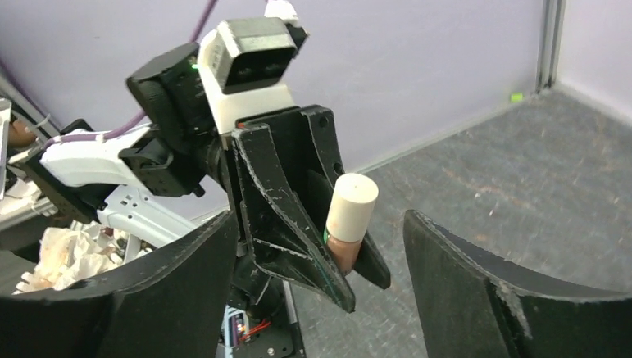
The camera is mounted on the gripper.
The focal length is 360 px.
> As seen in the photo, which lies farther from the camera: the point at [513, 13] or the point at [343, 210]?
I think the point at [513, 13].
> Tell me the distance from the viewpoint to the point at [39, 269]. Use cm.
81.9 cm from the camera.
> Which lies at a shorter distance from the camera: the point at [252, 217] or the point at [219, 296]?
The point at [219, 296] is nearer.
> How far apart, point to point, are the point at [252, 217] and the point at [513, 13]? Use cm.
Straight line: 76.9 cm.
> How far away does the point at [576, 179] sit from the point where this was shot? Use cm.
60.3 cm, roughly.
